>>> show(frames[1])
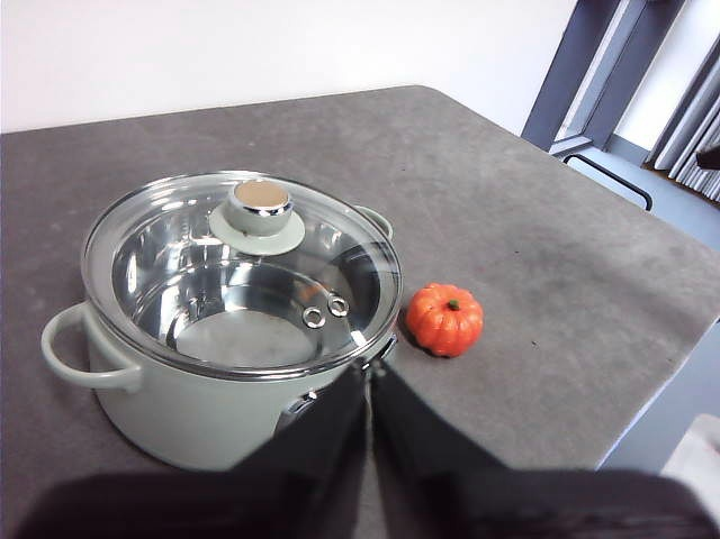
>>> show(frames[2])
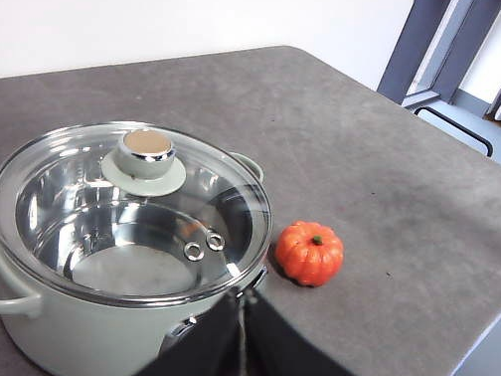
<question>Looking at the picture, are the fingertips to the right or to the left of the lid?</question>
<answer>right</answer>
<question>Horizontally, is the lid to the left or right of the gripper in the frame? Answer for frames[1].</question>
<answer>left</answer>
